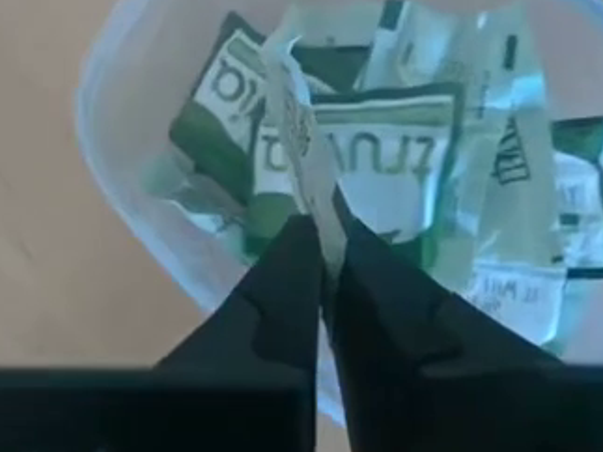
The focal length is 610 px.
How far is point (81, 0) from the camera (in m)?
0.176
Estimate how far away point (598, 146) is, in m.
0.136
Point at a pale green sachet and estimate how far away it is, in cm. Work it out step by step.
Position in the image: (596, 217)
Endpoints: (587, 118), (599, 276)
Size in pixels = sqrt((599 - 587)^2 + (276 - 118)^2) = 158 px
Real size: about 3.6 cm
Depth = focal length * real size / size in pixels = 610 * 3.6 / 158 = 13.9 cm
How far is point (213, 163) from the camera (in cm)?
14.4
